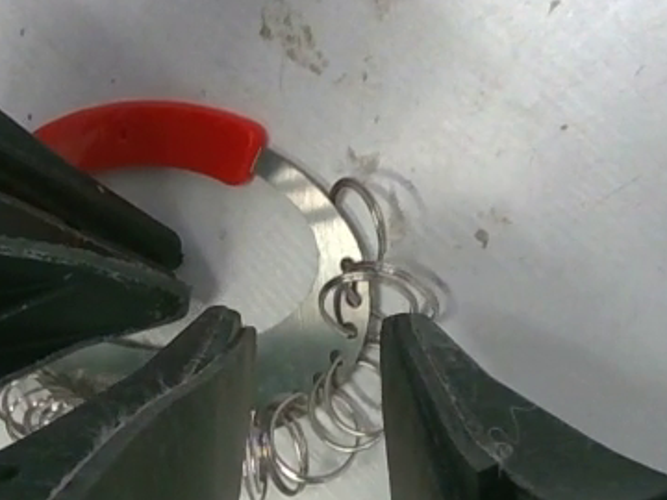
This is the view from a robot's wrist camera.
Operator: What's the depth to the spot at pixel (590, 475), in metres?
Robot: 0.073 m
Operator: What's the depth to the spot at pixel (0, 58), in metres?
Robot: 0.234 m
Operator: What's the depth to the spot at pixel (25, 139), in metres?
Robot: 0.179 m
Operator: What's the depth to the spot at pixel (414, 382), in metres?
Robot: 0.103 m
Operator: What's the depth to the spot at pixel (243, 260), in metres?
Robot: 0.209 m
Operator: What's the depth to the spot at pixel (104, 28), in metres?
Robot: 0.214 m
